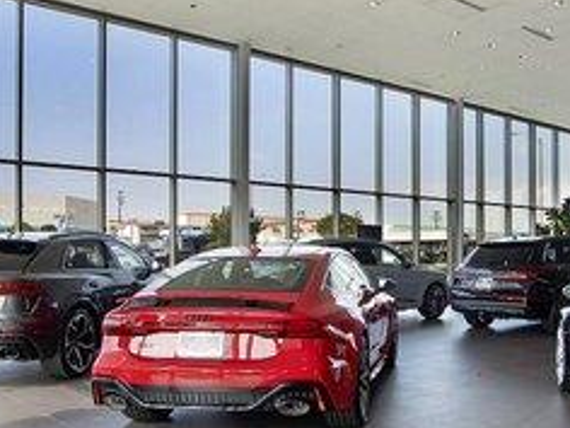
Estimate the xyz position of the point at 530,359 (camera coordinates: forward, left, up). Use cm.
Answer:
(741, -263, -155)

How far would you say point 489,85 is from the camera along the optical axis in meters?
17.0

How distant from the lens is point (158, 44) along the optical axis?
1313cm

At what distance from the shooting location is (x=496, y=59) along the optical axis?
14.5m

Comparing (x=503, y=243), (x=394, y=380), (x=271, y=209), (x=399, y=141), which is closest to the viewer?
(x=394, y=380)

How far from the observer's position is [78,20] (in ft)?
40.1

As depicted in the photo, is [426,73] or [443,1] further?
[426,73]

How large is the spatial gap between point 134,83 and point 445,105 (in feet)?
30.1

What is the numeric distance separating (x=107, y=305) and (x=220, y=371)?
3277mm

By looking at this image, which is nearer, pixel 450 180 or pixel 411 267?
pixel 411 267

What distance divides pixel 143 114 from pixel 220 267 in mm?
8317

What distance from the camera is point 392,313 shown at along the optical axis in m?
6.37

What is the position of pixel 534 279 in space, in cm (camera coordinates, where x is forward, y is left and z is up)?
(912, -330, -86)

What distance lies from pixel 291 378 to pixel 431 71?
41.6 feet

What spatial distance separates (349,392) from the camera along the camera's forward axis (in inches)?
174

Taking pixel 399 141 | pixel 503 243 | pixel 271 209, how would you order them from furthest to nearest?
pixel 399 141 > pixel 271 209 > pixel 503 243

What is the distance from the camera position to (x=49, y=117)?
38.3ft

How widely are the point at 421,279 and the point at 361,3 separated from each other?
4477mm

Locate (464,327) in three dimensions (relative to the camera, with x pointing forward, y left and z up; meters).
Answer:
(10.18, -2.64, -1.65)

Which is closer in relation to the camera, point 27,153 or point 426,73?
point 27,153

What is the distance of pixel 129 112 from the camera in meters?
12.7

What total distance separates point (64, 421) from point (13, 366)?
8.80ft

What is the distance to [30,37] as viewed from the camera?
38.2 ft
